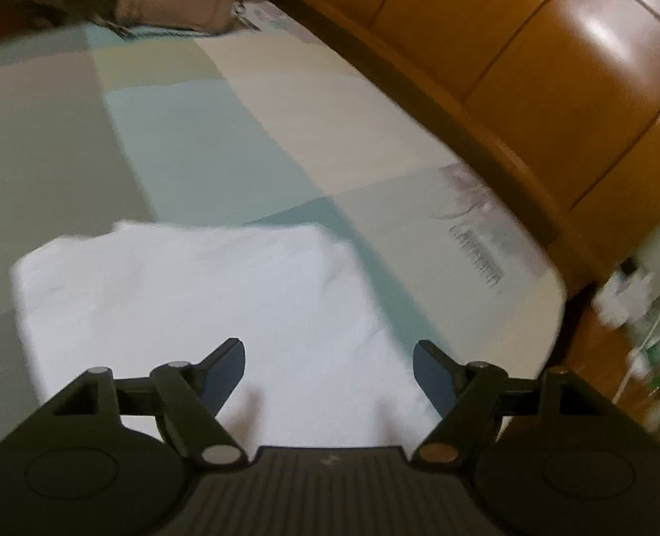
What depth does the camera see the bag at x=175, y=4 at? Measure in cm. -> 44.2 cm
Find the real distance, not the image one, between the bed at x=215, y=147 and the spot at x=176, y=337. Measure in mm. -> 213 mm
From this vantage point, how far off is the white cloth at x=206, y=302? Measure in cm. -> 24.9 cm
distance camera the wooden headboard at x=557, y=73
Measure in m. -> 0.440 m
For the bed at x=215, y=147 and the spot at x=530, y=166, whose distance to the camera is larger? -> the spot at x=530, y=166
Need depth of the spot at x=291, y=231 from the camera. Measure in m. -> 0.316 m
